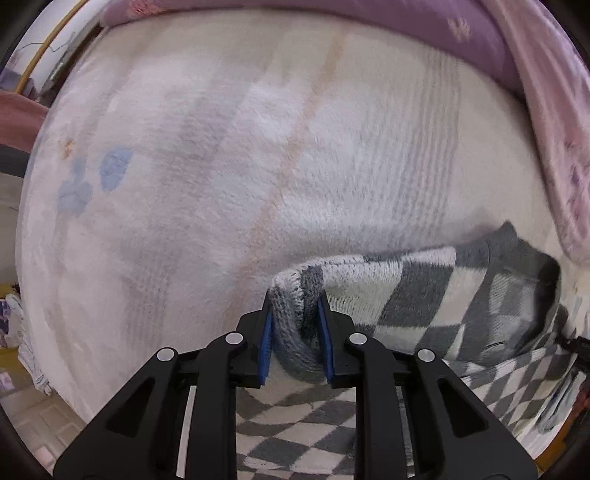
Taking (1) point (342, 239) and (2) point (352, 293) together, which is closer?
(2) point (352, 293)

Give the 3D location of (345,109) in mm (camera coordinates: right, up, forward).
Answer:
(47, 119, 183)

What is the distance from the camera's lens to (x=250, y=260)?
0.604 feet

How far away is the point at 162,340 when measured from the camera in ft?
0.620

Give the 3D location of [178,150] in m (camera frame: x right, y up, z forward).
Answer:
(-0.116, 0.087, 0.191)

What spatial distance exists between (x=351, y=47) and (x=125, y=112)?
287 millimetres

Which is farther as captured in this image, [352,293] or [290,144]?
[290,144]

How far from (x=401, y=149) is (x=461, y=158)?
7.3cm

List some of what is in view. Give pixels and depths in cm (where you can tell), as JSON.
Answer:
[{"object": "fleecy bed blanket", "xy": [221, 166], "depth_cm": 18.9}, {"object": "checked sweater", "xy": [424, 295], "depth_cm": 13.0}, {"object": "purple quilt", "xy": [534, 92]}]

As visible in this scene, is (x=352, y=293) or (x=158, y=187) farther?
(x=158, y=187)

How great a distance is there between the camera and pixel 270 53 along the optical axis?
0.187 meters

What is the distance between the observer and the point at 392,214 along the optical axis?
181 millimetres

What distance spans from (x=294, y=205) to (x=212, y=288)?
101 millimetres

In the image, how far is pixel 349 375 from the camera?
0.061m

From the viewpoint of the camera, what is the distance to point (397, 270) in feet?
0.423

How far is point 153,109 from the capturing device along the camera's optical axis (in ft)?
0.635

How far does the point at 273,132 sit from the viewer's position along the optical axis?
0.187 m

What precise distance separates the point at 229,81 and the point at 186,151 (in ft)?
0.287
